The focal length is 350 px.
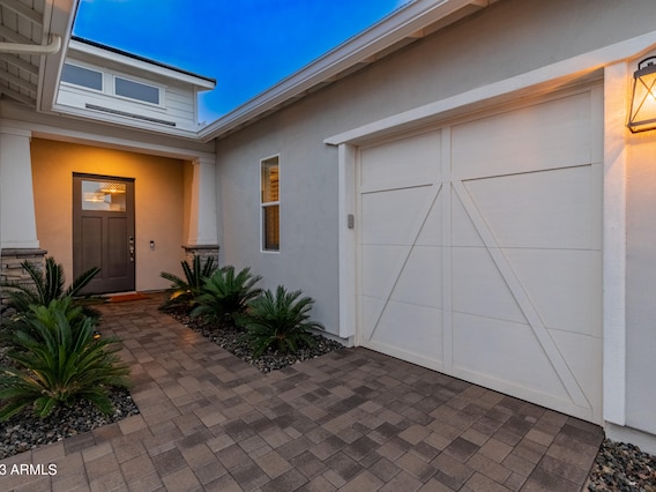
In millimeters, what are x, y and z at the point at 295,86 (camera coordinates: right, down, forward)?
(-375, -1863, 4098)

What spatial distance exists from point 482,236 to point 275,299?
256cm

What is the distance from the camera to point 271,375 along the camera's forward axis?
3.21 metres

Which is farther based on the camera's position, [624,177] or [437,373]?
[437,373]

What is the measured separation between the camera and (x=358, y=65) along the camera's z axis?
3642 millimetres

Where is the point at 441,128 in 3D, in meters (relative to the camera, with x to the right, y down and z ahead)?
(1.05, -1.07, 3.15)

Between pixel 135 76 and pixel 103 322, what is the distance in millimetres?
4755

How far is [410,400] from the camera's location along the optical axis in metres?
2.70

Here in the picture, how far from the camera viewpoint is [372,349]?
387cm

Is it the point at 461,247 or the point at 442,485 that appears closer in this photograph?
the point at 442,485

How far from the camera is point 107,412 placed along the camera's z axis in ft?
8.13

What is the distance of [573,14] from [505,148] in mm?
923

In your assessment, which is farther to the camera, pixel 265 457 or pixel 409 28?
pixel 409 28

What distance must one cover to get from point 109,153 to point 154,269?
241cm

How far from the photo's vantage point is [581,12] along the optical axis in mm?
2208

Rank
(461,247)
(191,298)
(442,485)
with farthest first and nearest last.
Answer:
1. (191,298)
2. (461,247)
3. (442,485)

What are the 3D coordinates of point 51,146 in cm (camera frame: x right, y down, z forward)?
(-483, -175, 636)

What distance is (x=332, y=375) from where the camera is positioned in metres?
3.19

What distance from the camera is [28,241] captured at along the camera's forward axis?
4980mm

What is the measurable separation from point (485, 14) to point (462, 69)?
1.35 ft

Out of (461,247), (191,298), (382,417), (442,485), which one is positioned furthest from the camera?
(191,298)

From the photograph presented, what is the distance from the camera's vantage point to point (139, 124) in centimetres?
570

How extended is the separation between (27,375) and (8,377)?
0.11 m
